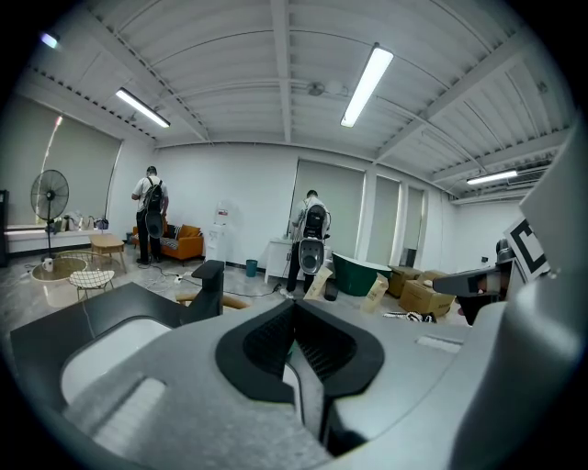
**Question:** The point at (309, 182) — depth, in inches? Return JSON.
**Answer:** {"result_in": 117.3}

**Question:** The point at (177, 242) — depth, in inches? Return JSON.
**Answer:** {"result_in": 86.6}

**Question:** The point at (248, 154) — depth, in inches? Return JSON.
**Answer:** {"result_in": 110.3}

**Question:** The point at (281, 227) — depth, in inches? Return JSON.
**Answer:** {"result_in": 113.3}

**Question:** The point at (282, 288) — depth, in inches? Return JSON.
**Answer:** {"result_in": 85.8}

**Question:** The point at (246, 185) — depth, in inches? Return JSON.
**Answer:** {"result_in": 111.3}

